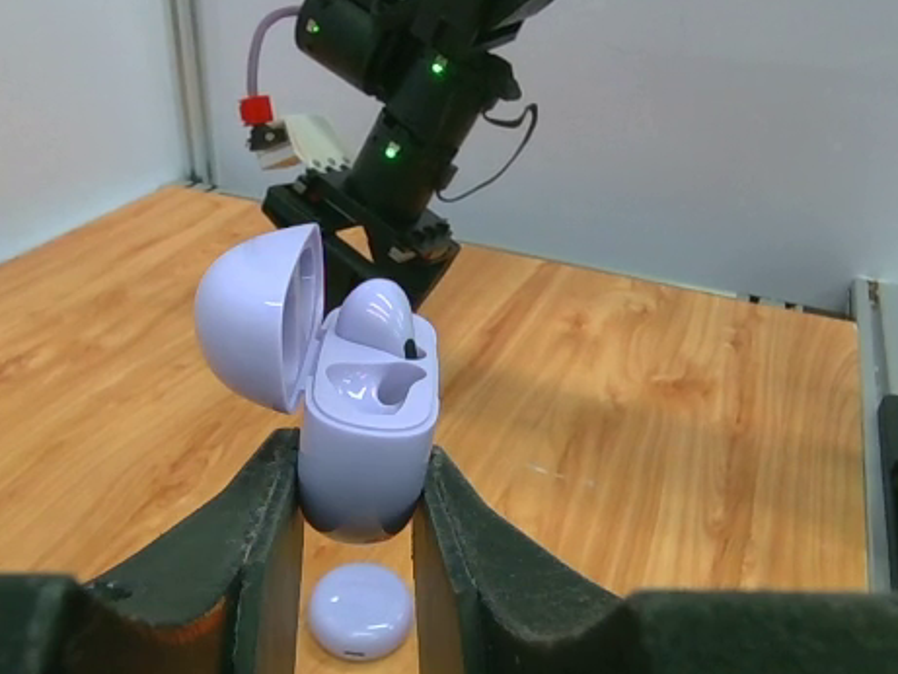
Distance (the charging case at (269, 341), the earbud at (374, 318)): 1.0 inches
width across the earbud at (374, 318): 0.5 inches
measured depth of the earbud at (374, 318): 5.0 inches
